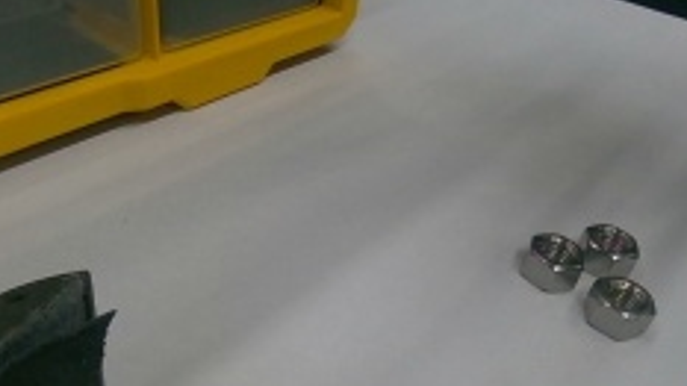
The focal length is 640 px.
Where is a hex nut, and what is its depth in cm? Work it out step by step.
Pixel: (611, 248)
Endpoints: (585, 250), (638, 250)
Apparent size = 638 - 585 = 53 px
Real size ~ 2.1 cm
Depth = focal length * real size / apparent size = 640 * 2.1 / 53 = 25.4 cm
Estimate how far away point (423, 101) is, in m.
0.346
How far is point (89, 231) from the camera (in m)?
0.232
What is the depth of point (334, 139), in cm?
30.3
